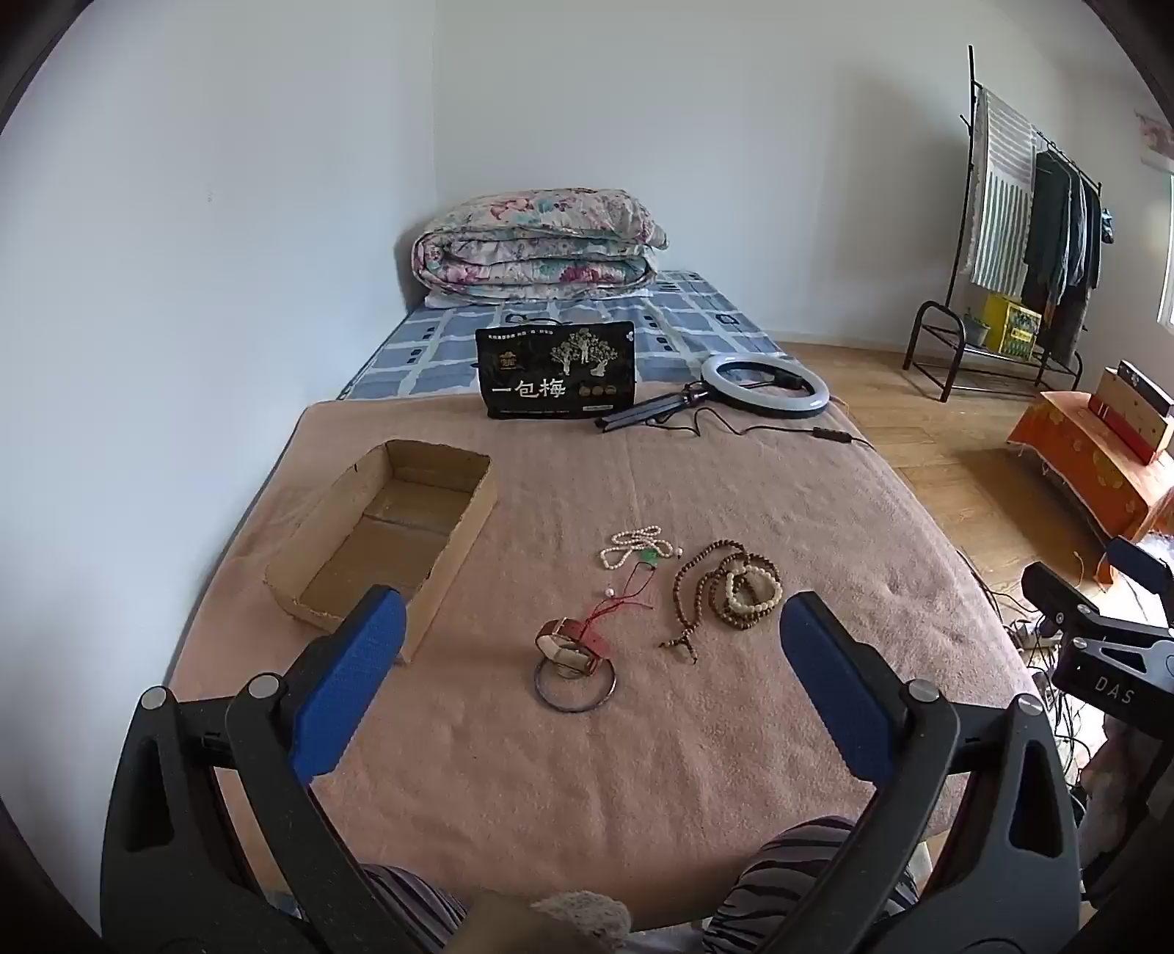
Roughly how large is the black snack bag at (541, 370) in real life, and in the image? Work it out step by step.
True span ~ 23.6 cm
Opposite edges: (478, 371), (634, 369)
Apparent span = sqrt((634 - 478)**2 + (371 - 369)**2) = 156 px
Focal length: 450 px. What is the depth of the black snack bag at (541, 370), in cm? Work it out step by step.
Depth = focal length * true span / apparent span = 450 * 23.6 / 156 = 68.1 cm
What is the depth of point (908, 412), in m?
1.449
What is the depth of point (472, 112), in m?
1.275
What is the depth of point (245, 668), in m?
0.331
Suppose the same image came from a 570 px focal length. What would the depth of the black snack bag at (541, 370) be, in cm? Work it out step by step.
Depth = focal length * true span / apparent span = 570 * 23.6 / 156 = 86.2 cm
